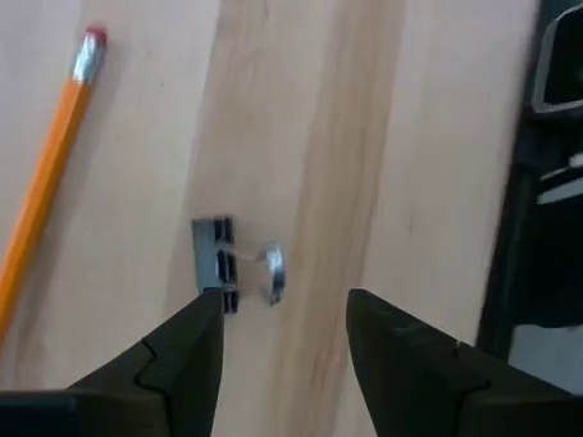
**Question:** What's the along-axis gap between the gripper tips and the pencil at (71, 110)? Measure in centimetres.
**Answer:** roughly 4.3 centimetres

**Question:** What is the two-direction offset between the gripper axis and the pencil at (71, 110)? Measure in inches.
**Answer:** left 2.7 inches / up 1.9 inches

